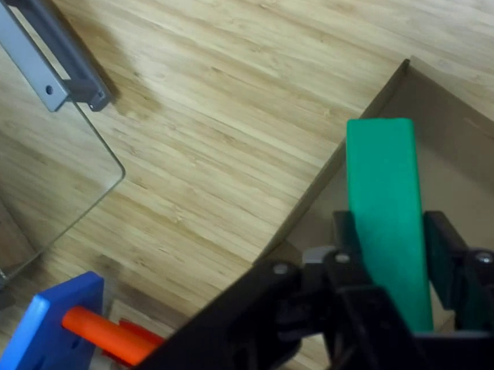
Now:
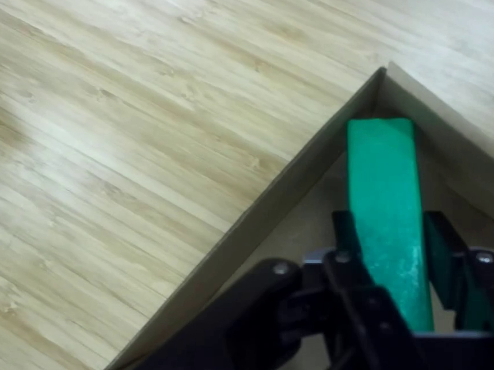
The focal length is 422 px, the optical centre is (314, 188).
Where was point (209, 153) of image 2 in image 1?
[293, 107]
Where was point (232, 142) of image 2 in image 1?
[309, 98]
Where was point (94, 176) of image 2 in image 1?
[216, 131]
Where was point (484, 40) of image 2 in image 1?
out of view
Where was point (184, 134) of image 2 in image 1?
[274, 95]
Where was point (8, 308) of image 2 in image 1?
[177, 220]
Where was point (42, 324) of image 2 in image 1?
[199, 229]
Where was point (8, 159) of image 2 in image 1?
[156, 123]
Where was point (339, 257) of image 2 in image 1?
on the gripper
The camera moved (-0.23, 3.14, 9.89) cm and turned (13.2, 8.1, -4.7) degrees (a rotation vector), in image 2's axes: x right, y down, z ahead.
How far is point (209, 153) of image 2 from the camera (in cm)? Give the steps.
Match in image 1: (293, 107)
Lens distortion: small
With the camera's turn undone = (293, 107) rotated by (-13.2, -8.1, 4.7) degrees = (236, 201)
Shift in y = 201 − 153 = 48 px
Pixels from centre = 201 − 188 = 13 px
Depth = (focal length × move down − pixels from centre × move ahead) ÷ shift = (422 × 3.14 − 13 × 9.89) ÷ 48 = (1325.08 − 128.57) ÷ 48 = 1196.51 ÷ 48 = 24.9 cm
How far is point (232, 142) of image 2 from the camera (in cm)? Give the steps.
Match in image 1: (309, 98)
Lens distortion: small
With the camera's turn undone = (309, 98) rotated by (-13.2, -8.1, 4.7) degrees = (253, 194)
Shift in y = 194 − 142 = 52 px
Pixels from centre = 194 − 188 = 6 px
Depth = (focal length × move down − pixels from centre × move ahead) ÷ shift = (422 × 3.14 − 6 × 9.89) ÷ 52 = (1325.08 − 59.34) ÷ 52 = 1265.74 ÷ 52 = 24.3 cm
